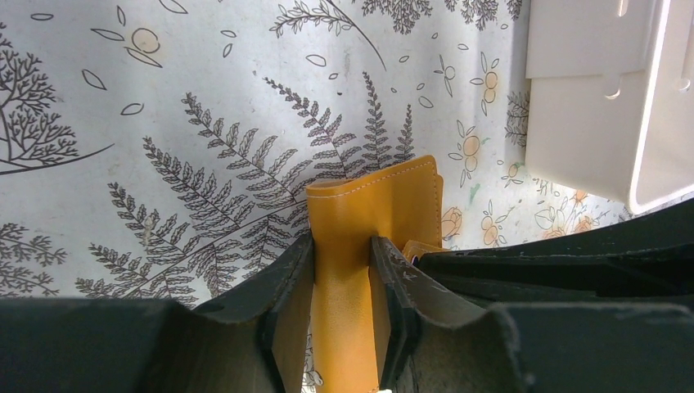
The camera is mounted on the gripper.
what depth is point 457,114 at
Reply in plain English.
The estimated depth of point 457,114 from the camera is 0.182m.
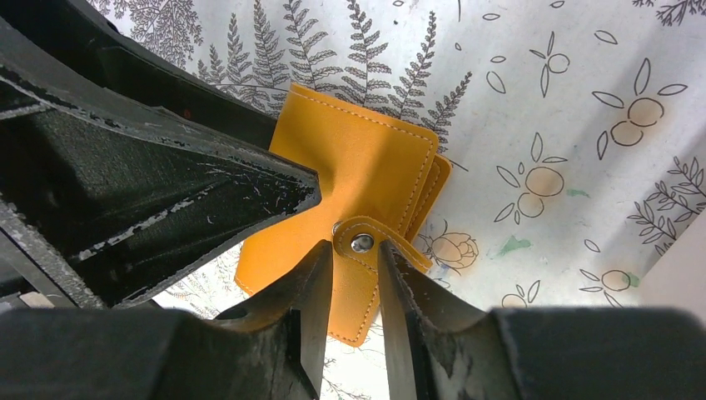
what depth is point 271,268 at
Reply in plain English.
The estimated depth of point 271,268 from the camera is 0.173m.
